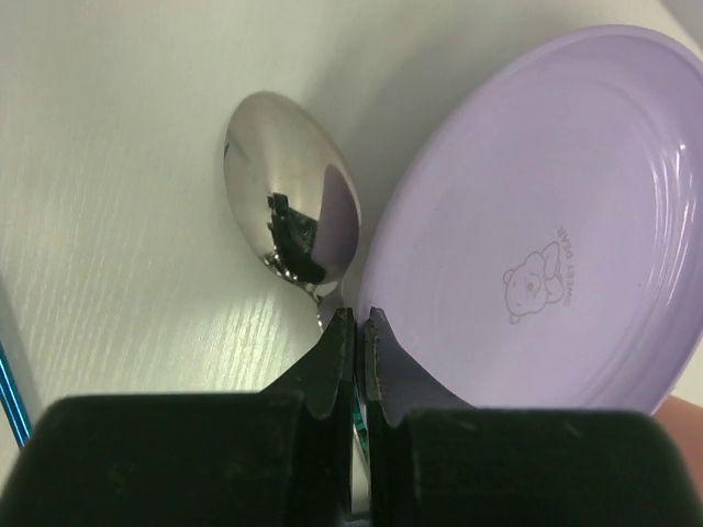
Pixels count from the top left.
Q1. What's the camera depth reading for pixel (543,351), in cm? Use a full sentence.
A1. Looking through the camera, pixel (543,351) is about 20.1 centimeters away.

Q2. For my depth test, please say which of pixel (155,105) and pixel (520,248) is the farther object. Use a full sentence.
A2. From the camera's viewpoint, the farther of pixel (155,105) and pixel (520,248) is pixel (520,248).

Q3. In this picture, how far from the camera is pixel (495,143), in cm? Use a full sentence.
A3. From the viewpoint of this photo, pixel (495,143) is 15.4 centimeters away.

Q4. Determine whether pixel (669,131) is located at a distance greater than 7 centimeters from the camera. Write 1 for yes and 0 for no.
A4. 1

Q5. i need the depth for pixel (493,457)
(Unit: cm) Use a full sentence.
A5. Seen from the camera, pixel (493,457) lies at a depth of 3.1 centimeters.

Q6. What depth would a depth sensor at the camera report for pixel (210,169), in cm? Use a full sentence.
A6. The picture puts pixel (210,169) at a depth of 13.3 centimeters.

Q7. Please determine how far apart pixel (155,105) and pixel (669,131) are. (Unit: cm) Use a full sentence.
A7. The vector from pixel (155,105) to pixel (669,131) has a length of 20.3 centimeters.

